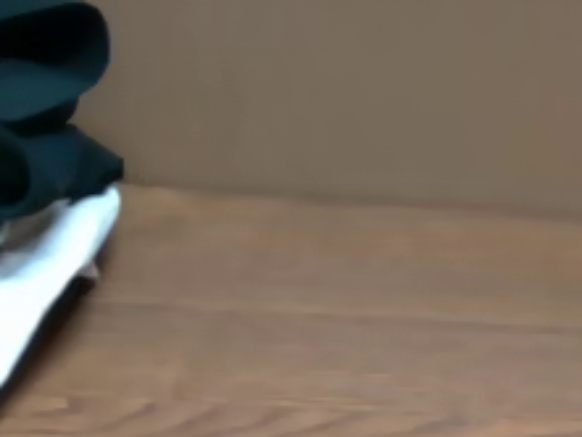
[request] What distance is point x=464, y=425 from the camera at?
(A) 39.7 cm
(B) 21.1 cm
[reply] A
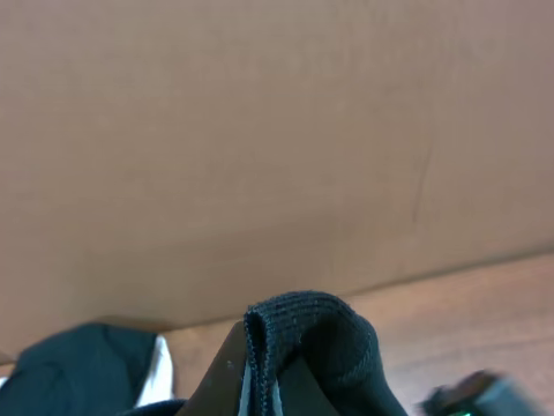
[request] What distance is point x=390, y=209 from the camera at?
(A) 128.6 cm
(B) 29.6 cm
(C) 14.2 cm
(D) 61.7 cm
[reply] D
